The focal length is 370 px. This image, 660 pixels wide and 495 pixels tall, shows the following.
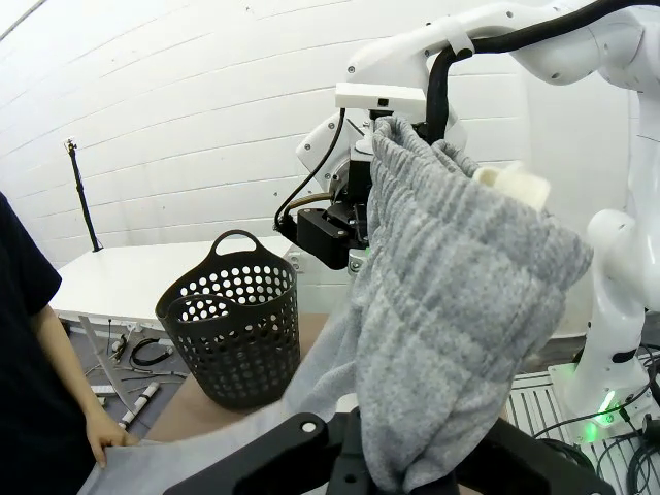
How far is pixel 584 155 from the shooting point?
141.0 centimetres

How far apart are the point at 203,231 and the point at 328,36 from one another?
3.864ft

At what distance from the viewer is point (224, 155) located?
5.767 feet

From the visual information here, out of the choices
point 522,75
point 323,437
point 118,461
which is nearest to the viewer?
point 323,437

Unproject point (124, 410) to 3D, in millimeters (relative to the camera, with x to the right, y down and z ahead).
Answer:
(-1102, 860, 1674)

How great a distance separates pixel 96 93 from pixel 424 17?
6.003ft

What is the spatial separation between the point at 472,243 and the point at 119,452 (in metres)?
0.639

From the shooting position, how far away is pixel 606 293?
53.0cm

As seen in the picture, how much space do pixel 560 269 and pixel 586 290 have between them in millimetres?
2031

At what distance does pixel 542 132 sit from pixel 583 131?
21.4 cm

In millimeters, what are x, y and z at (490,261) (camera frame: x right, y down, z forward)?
(35, 2, 74)

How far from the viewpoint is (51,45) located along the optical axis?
1658mm

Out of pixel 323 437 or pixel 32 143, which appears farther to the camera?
pixel 32 143

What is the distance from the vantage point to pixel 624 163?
1.366 meters

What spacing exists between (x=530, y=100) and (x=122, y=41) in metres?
2.121

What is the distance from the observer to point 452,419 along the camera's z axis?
78mm

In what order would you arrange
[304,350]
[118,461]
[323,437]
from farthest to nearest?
[304,350] > [118,461] > [323,437]

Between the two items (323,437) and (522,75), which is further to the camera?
(522,75)

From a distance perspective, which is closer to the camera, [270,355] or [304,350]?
[270,355]

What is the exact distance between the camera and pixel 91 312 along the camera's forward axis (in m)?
1.006

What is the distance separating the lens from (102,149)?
1.875 meters

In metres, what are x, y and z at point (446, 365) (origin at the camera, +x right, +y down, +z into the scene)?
(0.027, 0.026, 0.079)

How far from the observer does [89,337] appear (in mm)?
1469
